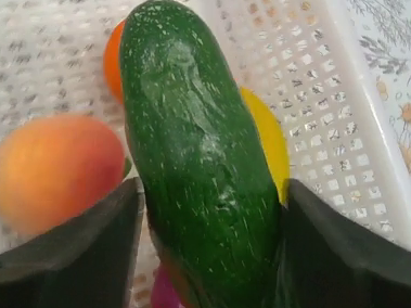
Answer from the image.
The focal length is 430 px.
how far is the green cucumber at column 199, row 184 off the gripper centerline, left or right? In centimetres, please.
Answer: left 0.3 cm
